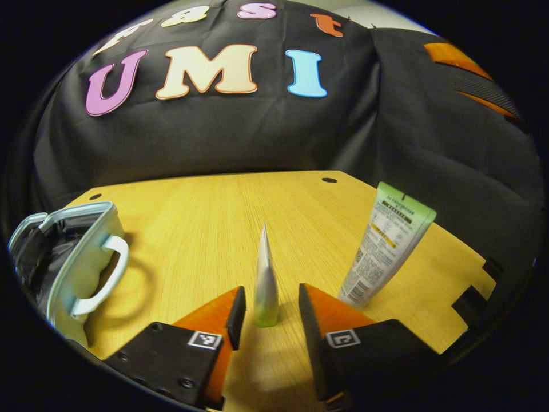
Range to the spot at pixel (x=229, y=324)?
0.079 metres.
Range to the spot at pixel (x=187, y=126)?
0.509 metres.
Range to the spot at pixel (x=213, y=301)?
0.104 metres.
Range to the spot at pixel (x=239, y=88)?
0.490 metres.
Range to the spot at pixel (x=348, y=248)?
0.281 metres.
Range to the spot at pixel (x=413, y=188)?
0.567 metres.
